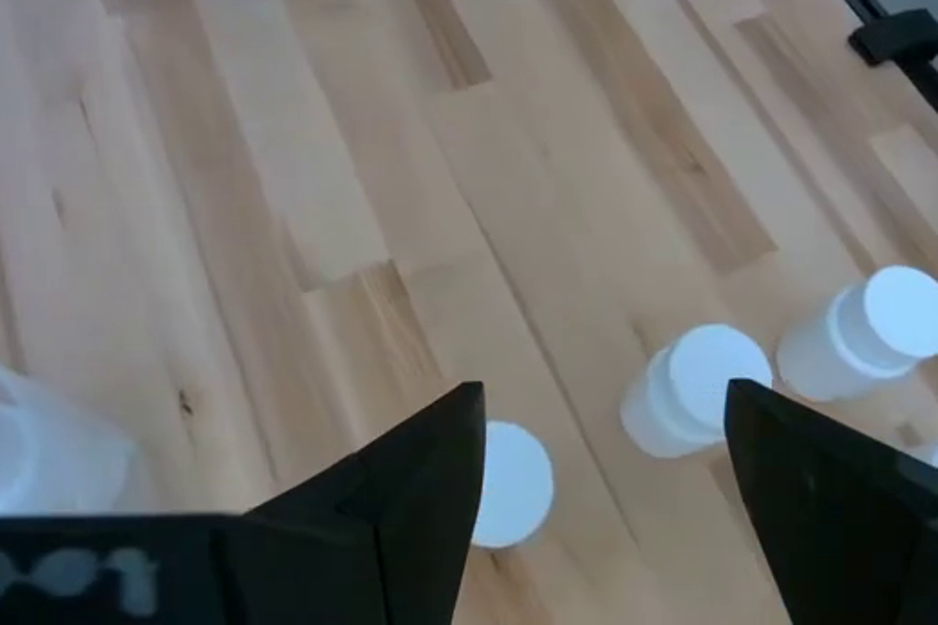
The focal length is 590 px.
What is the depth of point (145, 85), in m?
0.297
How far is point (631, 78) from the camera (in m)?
0.328
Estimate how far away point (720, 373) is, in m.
0.197
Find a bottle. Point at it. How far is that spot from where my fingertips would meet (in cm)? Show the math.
Where the fingertips would meet: at (613, 408), depth ≈ 11.0 cm
Bottle: at (882, 327), depth ≈ 20.9 cm
Ahead = object depth − fingertip depth = 20.9 − 11.0 = 9.9 cm
Right of the fingertips ≈ 10.6 cm
Down from the fingertips ≈ -1.1 cm
Distance = √(ahead² + right² + down²) = √(9.9² + 10.6² + (-1.1)²) = 14.5 cm
